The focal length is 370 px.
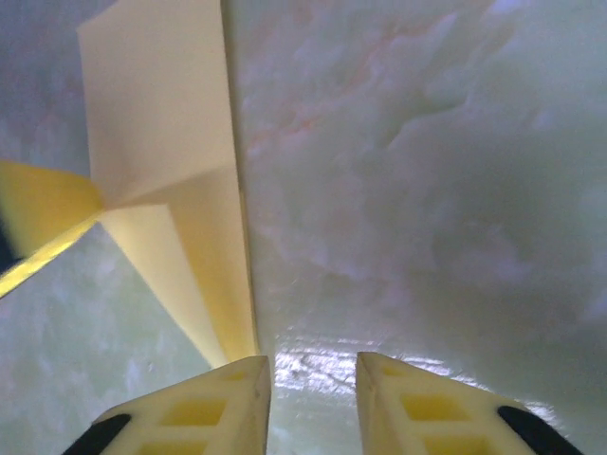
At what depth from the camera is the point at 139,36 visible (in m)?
0.175

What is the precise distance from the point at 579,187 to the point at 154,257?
0.563 ft

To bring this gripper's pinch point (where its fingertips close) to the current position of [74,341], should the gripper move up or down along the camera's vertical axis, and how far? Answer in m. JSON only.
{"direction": "down", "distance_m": 0.030}

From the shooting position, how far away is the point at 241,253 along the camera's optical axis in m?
0.156

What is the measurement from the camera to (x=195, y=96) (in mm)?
162

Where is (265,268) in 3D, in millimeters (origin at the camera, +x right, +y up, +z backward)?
(-17, -17, -151)

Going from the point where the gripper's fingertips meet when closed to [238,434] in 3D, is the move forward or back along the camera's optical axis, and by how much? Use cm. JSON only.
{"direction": "back", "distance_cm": 3.2}

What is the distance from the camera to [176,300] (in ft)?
0.572

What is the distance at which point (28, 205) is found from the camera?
130 millimetres

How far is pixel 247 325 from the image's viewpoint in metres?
0.157

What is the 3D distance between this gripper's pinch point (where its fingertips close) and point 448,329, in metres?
0.053

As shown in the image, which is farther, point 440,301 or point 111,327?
point 111,327

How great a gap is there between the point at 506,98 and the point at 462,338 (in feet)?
0.250

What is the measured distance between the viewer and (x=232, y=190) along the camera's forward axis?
15.6 cm

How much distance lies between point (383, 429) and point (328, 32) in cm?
12.7

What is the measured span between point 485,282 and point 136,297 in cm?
16.1

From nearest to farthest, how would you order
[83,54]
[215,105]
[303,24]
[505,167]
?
[505,167], [303,24], [215,105], [83,54]

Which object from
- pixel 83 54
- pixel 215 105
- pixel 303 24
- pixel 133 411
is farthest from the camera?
pixel 83 54

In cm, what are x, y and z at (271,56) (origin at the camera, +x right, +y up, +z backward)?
(-1.4, 6.7, -14.4)

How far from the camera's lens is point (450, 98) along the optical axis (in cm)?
11.7

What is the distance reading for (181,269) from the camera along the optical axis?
17.2 cm

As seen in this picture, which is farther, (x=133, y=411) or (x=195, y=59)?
(x=195, y=59)

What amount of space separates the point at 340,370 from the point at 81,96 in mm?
192

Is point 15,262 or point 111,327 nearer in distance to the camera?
point 15,262

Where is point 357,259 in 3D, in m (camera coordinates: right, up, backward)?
(0.018, -0.011, -0.134)

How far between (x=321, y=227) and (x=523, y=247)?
0.066m

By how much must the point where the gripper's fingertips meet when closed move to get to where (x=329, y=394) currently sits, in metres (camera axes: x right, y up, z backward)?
(0.007, -0.028, -0.049)
